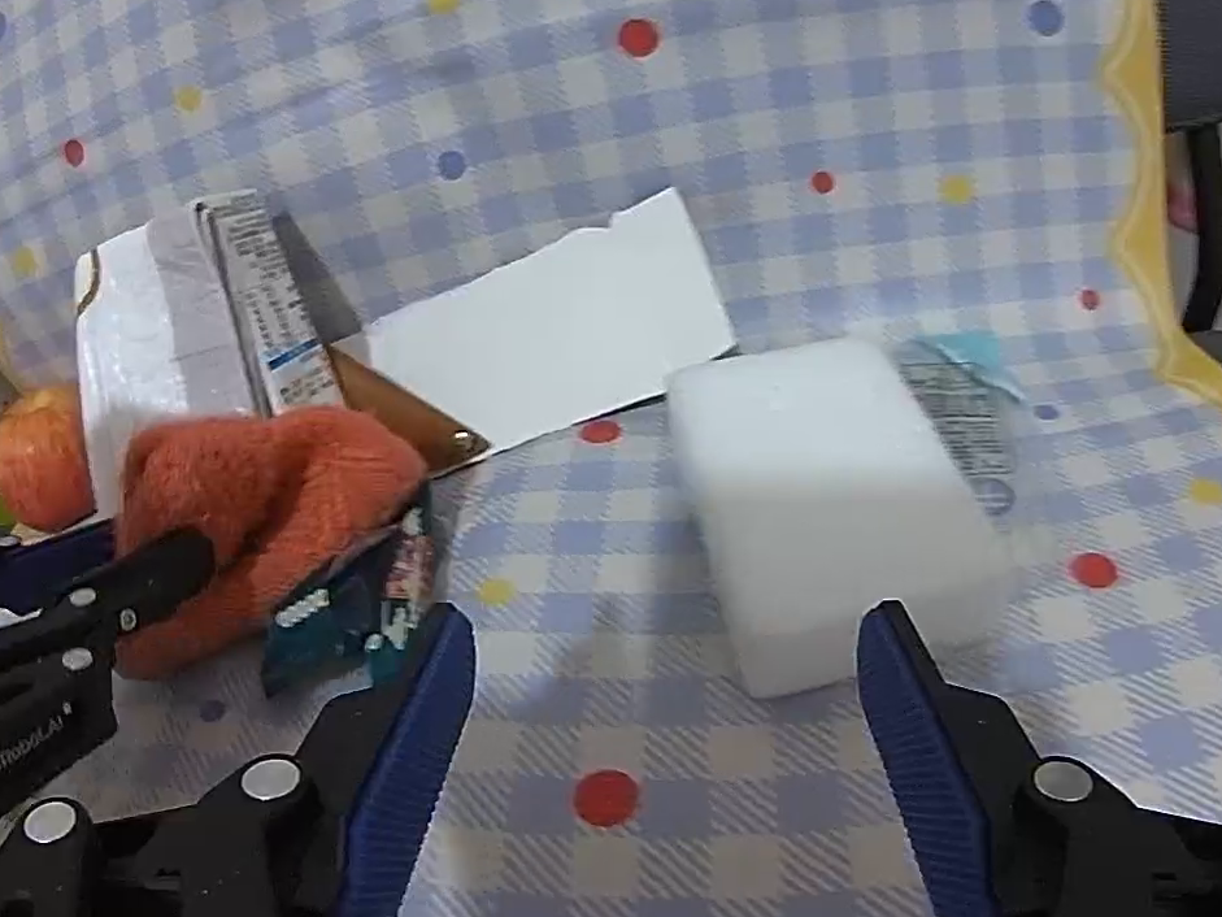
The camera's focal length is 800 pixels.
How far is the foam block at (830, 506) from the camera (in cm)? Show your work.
True size ~ 7.0 cm
Edges: (702, 542), (960, 470)
Size in pixels = sqrt((960 - 702)**2 + (542 - 470)**2) = 268 px
Distance = focal length * true size / size in pixels = 800 * 7.0 / 268 = 20.9 cm
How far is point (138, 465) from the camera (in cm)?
17.9
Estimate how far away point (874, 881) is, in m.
0.147
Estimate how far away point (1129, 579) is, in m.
0.200
